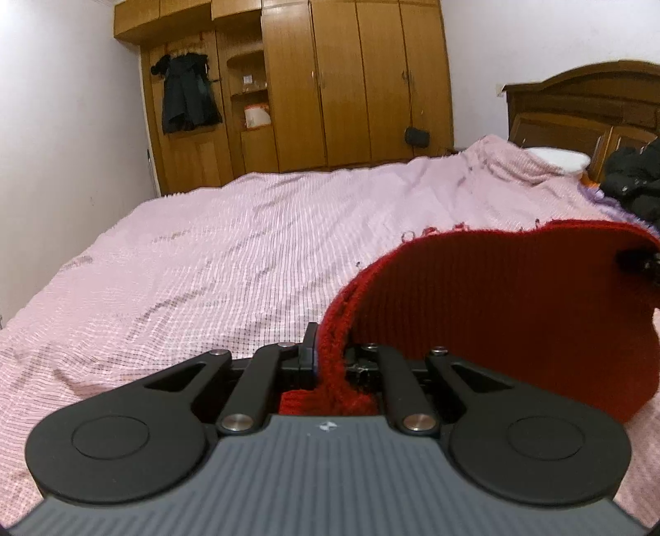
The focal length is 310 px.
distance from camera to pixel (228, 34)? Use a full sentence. From the viewpoint of this photo, pixel (228, 34) is 2.43 m away.
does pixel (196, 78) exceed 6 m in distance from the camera no
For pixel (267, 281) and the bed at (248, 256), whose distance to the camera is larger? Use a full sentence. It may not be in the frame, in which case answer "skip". Depth comparison of pixel (267, 281) and the bed at (248, 256): the farther is the bed at (248, 256).
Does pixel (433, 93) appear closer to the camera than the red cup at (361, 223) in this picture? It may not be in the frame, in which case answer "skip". skip
